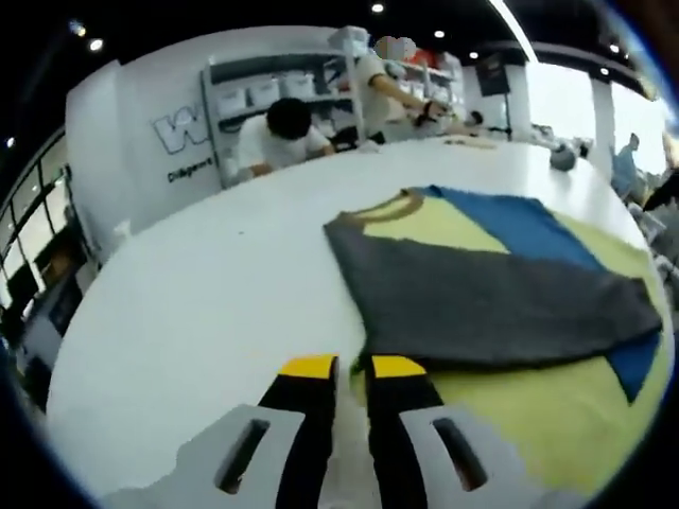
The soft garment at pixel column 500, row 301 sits 136 millimetres from the camera.
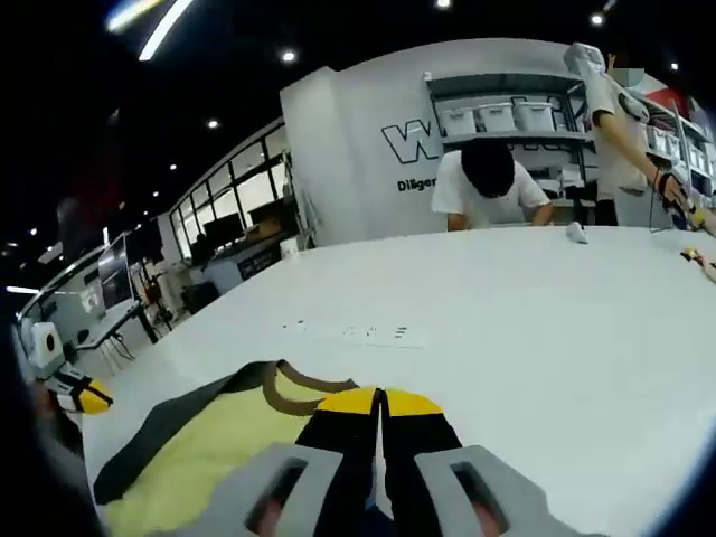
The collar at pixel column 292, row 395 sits 227 millimetres from the camera.
